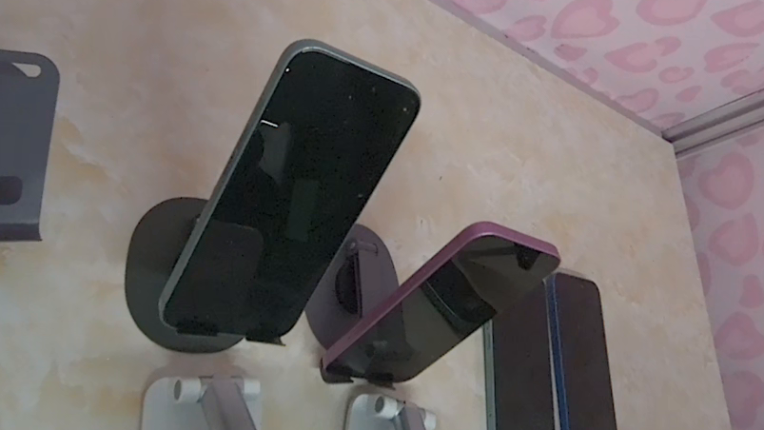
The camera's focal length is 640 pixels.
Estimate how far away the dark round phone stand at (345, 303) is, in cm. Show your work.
True span: about 7.8 cm
Edge pixels: (320, 345), (384, 242)
Span in the image = sqrt((384 - 320)^2 + (345 - 242)^2) = 121 px
Depth = focal length * true span / span in the image = 640 * 7.8 / 121 = 41.3 cm
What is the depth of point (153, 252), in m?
0.354
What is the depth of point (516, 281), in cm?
35.7
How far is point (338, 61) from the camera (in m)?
0.264
